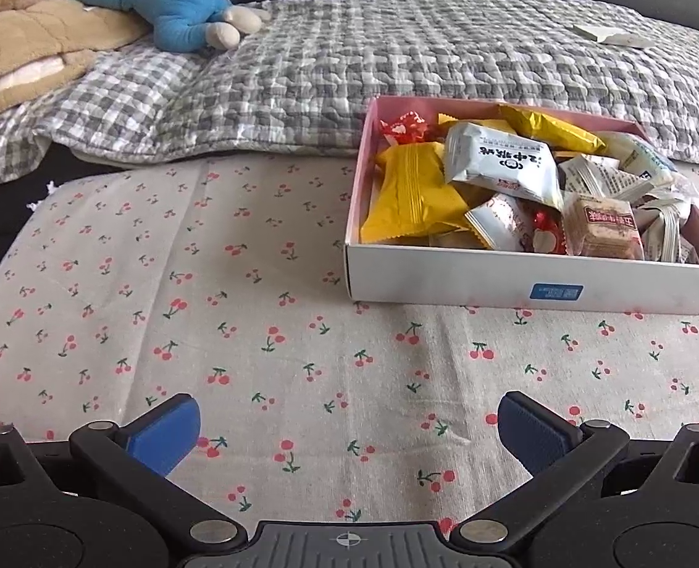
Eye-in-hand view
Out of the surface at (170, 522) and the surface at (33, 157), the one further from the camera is the surface at (33, 157).
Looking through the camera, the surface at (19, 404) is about 24.6 centimeters away.
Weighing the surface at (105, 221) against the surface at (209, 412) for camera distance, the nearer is the surface at (209, 412).
